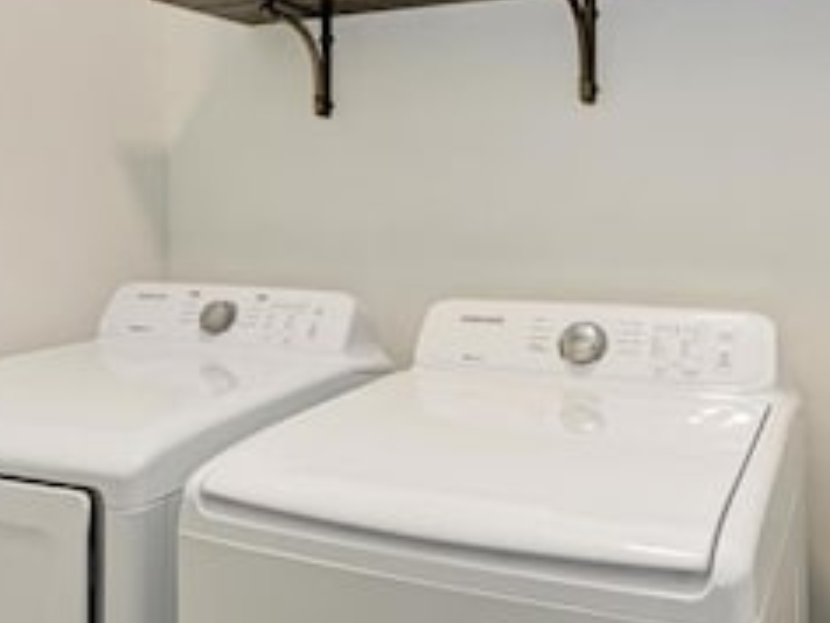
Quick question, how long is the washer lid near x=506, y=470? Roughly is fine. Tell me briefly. It's 23 inches long.
